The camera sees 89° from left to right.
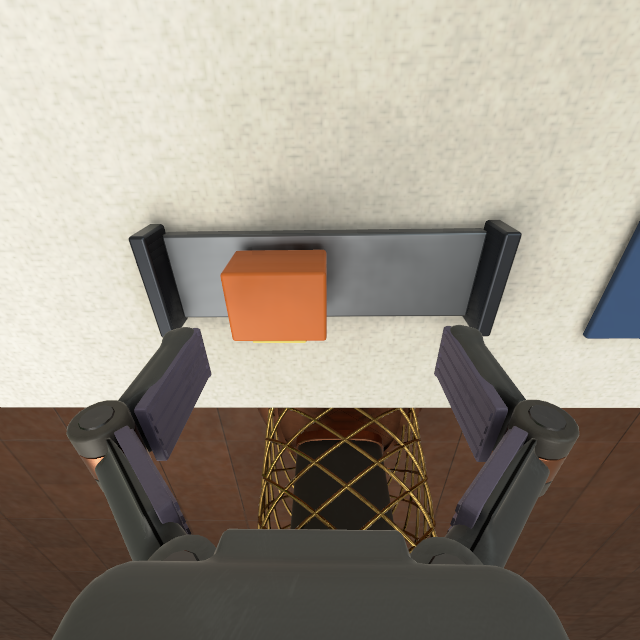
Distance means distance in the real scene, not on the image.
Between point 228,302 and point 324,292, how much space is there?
5.3cm

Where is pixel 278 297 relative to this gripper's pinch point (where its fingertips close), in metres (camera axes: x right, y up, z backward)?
(-0.023, 0.025, -0.040)

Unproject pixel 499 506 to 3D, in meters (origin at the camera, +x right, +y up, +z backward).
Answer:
(0.038, -0.039, -0.068)

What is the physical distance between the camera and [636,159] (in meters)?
0.18

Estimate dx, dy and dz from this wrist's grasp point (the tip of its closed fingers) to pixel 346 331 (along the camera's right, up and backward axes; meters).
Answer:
(0.019, 0.004, -0.109)

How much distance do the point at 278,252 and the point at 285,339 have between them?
0.05 m

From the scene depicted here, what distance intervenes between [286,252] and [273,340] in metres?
0.05

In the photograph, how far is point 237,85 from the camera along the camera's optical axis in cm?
16.5

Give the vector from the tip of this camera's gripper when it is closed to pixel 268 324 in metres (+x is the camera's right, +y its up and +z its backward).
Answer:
(-0.030, 0.010, -0.049)

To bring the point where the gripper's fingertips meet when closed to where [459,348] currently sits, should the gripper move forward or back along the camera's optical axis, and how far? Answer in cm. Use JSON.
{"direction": "back", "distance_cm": 2.1}

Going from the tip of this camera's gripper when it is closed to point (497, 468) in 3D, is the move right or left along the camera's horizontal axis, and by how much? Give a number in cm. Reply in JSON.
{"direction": "right", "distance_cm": 4.1}

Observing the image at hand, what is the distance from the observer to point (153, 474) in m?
0.08

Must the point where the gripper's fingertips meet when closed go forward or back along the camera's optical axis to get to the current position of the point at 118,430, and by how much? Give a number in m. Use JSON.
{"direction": "back", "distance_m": 0.049}

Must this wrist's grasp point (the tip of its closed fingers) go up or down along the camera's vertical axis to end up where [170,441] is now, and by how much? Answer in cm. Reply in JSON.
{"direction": "down", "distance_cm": 2.7}

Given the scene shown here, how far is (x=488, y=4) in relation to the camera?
148 millimetres

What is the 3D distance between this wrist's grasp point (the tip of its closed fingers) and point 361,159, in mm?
115

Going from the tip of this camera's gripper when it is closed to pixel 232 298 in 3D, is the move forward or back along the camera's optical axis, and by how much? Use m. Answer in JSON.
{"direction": "forward", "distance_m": 0.040}

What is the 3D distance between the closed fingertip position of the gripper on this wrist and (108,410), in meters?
0.08

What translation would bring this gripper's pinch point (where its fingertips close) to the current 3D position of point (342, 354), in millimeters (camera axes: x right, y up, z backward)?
(17, -15, -120)

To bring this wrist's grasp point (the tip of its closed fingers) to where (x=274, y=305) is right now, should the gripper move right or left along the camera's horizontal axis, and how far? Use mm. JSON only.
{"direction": "left", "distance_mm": 26}
